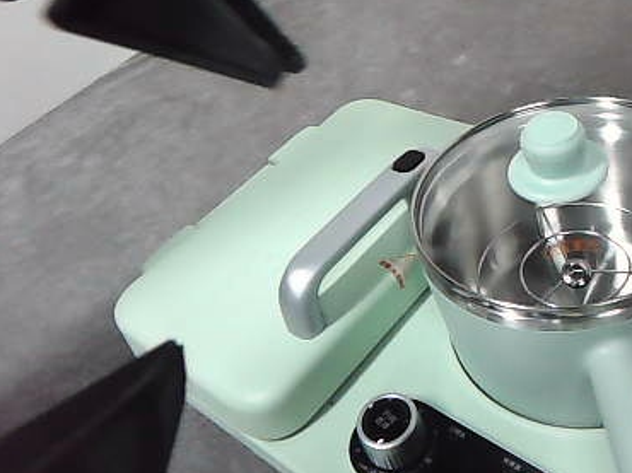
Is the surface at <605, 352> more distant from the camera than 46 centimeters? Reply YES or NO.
NO
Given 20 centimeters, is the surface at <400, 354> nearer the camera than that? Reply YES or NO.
NO
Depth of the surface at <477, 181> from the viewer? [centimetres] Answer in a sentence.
The surface at <477, 181> has a depth from the camera of 41.8 centimeters.
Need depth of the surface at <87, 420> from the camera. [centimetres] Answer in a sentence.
The surface at <87, 420> has a depth from the camera of 10.0 centimeters.
